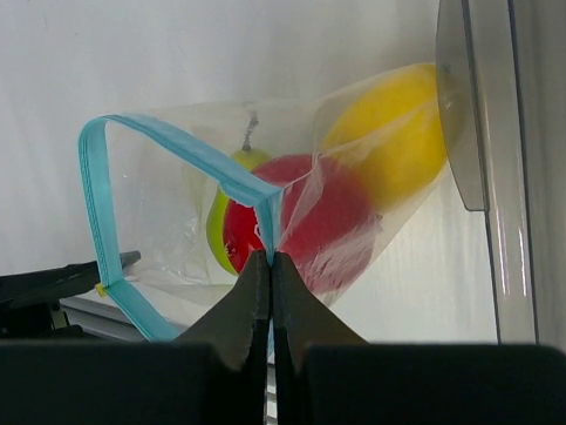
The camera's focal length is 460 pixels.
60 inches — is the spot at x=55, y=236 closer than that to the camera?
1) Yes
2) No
1)

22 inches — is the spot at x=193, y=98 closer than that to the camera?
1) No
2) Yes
2)

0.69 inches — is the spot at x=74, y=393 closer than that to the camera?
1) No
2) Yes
1)

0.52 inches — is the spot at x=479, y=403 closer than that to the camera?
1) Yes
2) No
2)

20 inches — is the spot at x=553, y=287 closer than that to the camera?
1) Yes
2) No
1)

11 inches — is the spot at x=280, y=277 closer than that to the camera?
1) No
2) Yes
2)

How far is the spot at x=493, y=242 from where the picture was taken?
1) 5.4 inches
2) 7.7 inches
2)

